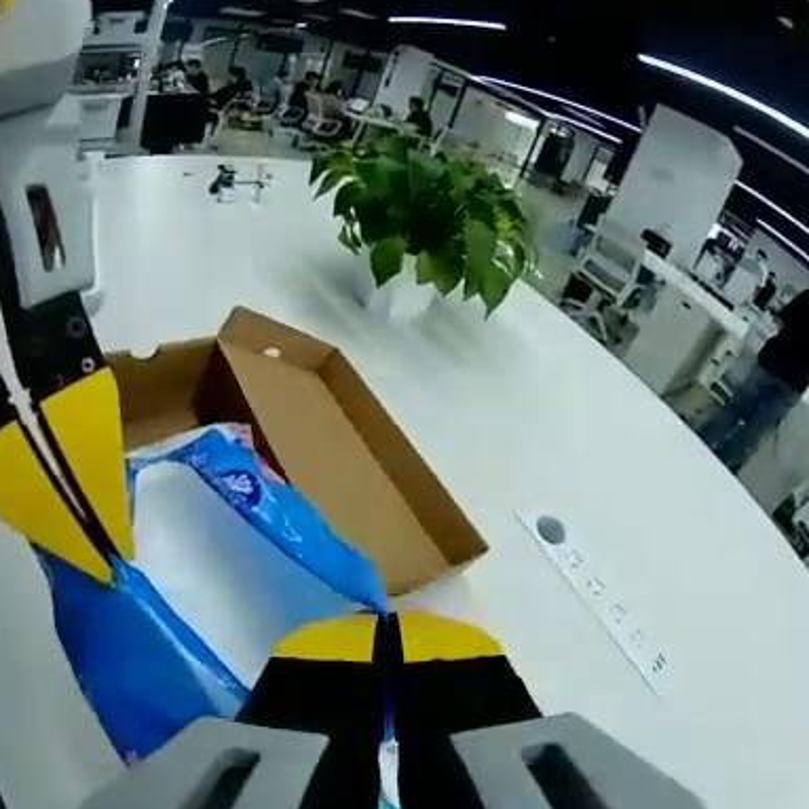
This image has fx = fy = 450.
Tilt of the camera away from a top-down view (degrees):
53
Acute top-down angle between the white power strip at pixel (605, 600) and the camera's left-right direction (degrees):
54
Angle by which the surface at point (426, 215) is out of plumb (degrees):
5
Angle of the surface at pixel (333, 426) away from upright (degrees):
61
